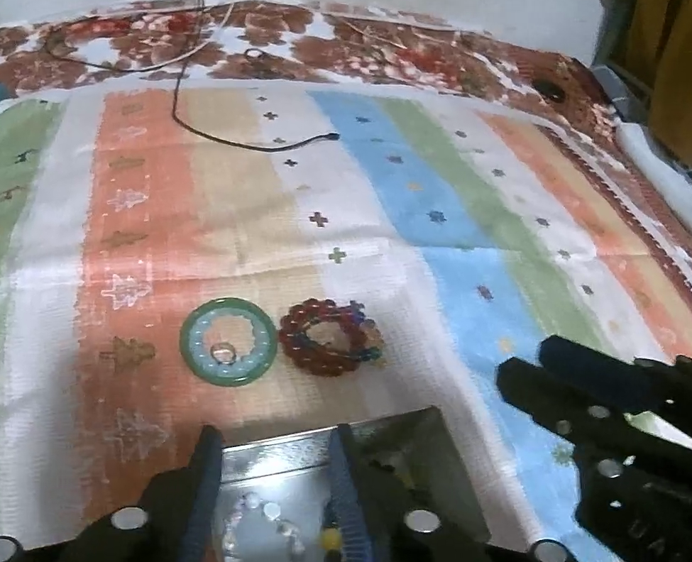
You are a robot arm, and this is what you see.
Of point 436,113 and point 244,400, the camera is closer to point 244,400.
The actual distance between point 113,36 and point 436,113 is close to sixty-three centimetres.
Taking depth into account, point 43,347 and point 431,130 are sixty-two centimetres apart.
As the crow flies, point 244,400 to point 372,106 is fifty-five centimetres.
Comparing how far point 255,397 and point 113,36 are from the camera, the nearer is point 255,397.
In this image, the depth of point 372,106 is roughly sixty-eight centimetres.
